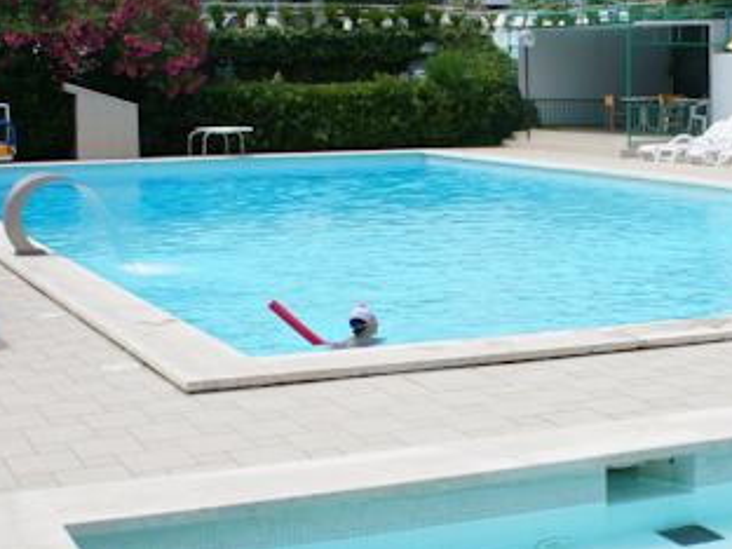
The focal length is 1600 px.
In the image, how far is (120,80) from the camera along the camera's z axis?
25.9 m

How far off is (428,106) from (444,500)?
73.0 feet

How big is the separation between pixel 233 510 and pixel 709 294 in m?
7.40

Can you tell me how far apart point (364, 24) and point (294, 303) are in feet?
60.9

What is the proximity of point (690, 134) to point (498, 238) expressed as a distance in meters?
11.1

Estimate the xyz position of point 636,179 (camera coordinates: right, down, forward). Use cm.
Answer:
(349, -122, 2038)

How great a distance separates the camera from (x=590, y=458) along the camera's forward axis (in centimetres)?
573

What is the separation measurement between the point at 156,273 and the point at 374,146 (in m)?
13.6

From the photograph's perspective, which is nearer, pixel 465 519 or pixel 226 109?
pixel 465 519

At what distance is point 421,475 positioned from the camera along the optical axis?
5.45m

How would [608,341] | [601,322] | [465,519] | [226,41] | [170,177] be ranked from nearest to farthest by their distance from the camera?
[465,519] < [608,341] < [601,322] < [170,177] < [226,41]

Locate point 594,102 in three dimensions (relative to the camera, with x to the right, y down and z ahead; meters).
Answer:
(4.83, -3.64, 33.49)

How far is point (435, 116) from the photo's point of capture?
27.5 metres

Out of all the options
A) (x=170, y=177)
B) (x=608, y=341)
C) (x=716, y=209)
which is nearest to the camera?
(x=608, y=341)

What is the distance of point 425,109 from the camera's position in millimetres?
27438

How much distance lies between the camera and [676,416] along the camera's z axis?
633 cm

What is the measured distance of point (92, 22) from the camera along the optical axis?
80.4 feet

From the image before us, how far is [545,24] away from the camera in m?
31.6

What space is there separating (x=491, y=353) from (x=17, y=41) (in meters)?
17.9

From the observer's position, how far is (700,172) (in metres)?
20.6

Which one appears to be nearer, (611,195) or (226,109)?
(611,195)

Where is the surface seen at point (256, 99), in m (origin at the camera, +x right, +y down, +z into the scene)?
(-1.79, -2.89, 26.64)

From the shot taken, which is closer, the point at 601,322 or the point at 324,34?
the point at 601,322
